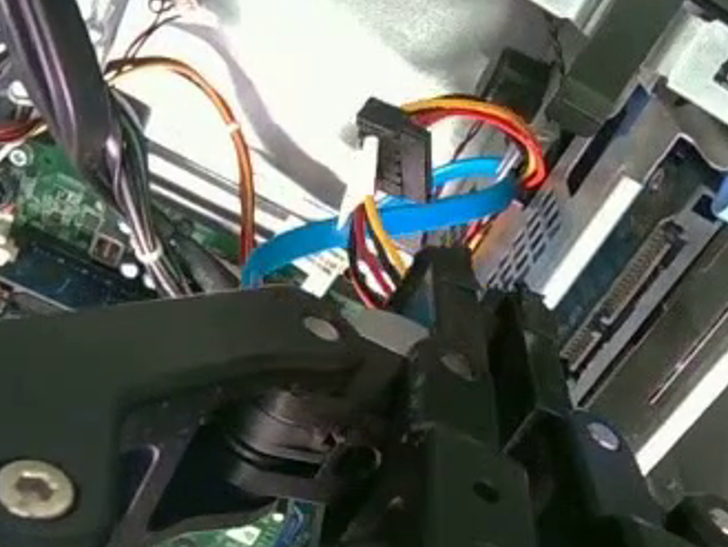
In terms of depth, which comes first from the camera: point (29, 49) or point (100, 324)?
Point (100, 324)

What's the depth to point (295, 207) (m)?
About 0.338 meters

Can you tell me whether point (67, 78) or point (687, 1) is closer to the camera?
Point (687, 1)

